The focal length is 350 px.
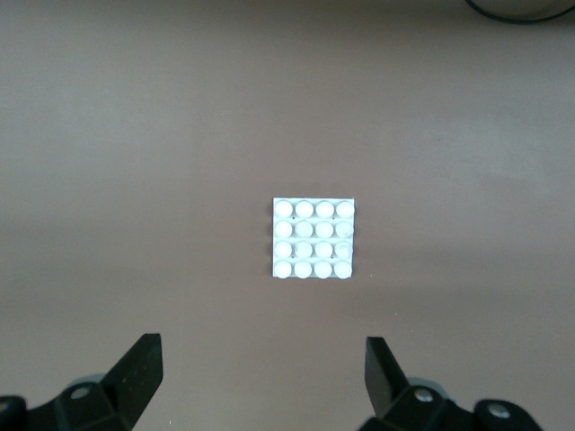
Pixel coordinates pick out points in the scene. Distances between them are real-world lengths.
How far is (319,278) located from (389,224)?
143 mm

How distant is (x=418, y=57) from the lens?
53.0 centimetres

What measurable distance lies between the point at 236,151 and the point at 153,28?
22.0 cm

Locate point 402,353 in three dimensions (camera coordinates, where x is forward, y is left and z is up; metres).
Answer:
(0.588, -0.192, -0.232)

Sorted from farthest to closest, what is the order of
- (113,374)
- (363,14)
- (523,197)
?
1. (523,197)
2. (363,14)
3. (113,374)

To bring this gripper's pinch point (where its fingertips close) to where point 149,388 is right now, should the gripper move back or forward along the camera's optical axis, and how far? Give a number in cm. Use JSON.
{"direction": "back", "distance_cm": 2.6}

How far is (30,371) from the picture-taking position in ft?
1.893

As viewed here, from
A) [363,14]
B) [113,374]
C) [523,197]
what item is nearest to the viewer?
[113,374]

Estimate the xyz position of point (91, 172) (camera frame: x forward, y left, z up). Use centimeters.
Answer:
(54.1, 31.1, 6.9)

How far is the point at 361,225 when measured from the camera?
1.839ft

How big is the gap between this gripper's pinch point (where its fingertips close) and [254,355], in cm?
45.6

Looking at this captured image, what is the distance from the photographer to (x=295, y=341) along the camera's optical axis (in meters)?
0.582

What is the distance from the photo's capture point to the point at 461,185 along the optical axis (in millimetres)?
555

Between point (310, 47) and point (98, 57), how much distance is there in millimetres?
321

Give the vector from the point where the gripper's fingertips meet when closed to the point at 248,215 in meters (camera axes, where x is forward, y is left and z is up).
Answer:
(0.391, 0.055, 0.061)

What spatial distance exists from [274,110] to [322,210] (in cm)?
17.1

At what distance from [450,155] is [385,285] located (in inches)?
9.13

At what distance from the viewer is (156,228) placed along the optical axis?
55.4 centimetres

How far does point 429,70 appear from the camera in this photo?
532 mm

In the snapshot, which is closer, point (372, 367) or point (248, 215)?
point (372, 367)

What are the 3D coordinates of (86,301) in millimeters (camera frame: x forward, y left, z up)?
(565, 333, -138)

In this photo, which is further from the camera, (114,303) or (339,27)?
(114,303)

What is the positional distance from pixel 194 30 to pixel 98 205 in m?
0.308

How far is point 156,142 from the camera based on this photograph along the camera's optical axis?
0.537 meters

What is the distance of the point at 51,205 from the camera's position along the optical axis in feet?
1.789

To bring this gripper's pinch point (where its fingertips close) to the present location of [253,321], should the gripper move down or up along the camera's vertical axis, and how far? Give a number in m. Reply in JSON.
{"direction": "down", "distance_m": 0.113}

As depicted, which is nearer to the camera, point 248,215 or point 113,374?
point 113,374
